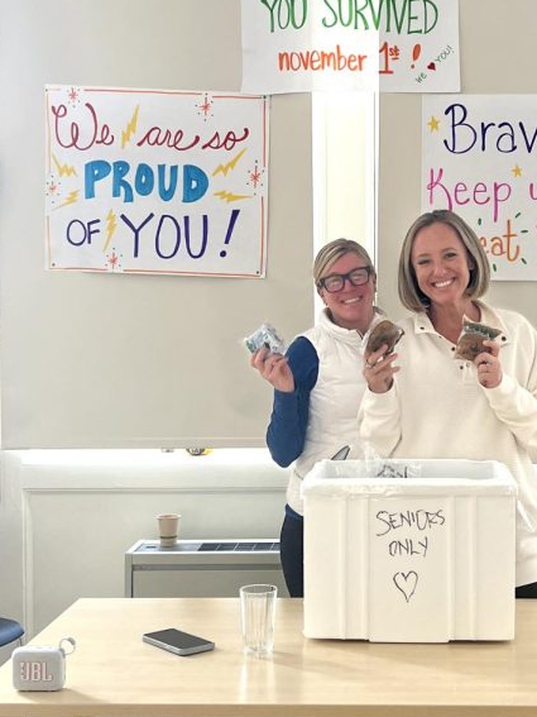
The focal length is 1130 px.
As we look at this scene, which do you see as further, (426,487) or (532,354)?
(532,354)

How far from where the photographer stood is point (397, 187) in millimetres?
3684

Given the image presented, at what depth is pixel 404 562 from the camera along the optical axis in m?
2.09

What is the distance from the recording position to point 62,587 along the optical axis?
3932 millimetres

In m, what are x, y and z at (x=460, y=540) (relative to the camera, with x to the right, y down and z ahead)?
(0.36, 0.34, 2.08)

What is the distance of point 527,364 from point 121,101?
5.97ft

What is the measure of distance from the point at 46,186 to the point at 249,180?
67 centimetres

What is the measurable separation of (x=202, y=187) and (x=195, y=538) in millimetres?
1174

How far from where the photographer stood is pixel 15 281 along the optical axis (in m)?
3.83

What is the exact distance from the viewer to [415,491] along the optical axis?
6.78ft

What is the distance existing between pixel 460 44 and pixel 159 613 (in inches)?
85.0

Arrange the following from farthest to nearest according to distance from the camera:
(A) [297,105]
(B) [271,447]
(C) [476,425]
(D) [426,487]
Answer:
(A) [297,105] → (B) [271,447] → (C) [476,425] → (D) [426,487]

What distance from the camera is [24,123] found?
12.5 ft

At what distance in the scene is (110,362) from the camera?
12.5 ft

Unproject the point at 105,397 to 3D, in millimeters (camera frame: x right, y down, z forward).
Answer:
(-534, 129, 3821)

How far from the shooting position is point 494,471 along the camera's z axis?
7.30 ft

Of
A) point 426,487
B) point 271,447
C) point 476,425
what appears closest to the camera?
point 426,487

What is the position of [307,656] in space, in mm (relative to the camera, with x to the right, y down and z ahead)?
(73, 544, 2079)

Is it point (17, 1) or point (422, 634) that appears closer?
point (422, 634)

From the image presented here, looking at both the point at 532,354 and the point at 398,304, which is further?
the point at 398,304

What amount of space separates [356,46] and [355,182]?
1.46 ft

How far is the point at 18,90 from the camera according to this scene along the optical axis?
379 cm

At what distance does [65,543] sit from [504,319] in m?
1.97
